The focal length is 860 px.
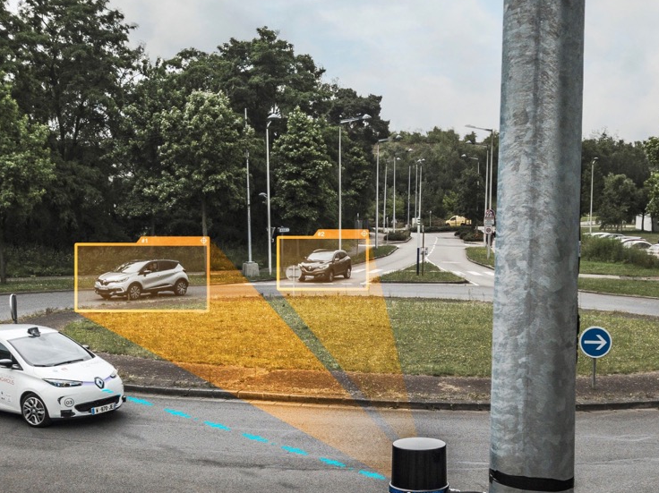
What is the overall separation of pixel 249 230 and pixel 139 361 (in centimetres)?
3487

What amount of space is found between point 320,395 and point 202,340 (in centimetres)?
843

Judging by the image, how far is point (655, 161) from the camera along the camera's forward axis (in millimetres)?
39415

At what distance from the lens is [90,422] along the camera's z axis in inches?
583

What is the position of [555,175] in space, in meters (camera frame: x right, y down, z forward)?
(0.70, -0.22, 2.63)

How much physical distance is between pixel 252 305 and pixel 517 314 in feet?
104

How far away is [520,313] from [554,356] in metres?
0.17

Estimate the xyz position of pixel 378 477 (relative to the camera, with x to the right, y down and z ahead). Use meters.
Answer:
(0.65, 3.08, 11.22)

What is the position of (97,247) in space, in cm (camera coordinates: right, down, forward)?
(-1533, 18, 5876)

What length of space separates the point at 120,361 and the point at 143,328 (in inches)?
267

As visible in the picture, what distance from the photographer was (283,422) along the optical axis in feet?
47.9

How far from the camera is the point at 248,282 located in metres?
48.8

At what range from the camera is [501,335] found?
269 cm

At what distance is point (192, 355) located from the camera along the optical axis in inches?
832

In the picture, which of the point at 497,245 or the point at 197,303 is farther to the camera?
the point at 197,303

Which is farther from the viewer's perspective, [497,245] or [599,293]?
[599,293]

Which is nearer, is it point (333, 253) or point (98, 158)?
point (333, 253)

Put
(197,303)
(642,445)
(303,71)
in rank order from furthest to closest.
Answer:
(303,71)
(197,303)
(642,445)

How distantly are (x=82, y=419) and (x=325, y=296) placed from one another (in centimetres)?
2433

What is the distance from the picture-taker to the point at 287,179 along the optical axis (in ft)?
207

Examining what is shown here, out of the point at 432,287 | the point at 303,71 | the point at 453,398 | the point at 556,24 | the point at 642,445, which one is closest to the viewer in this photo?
the point at 556,24

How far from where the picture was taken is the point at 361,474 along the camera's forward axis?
1138cm

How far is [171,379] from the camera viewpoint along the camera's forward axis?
17899mm
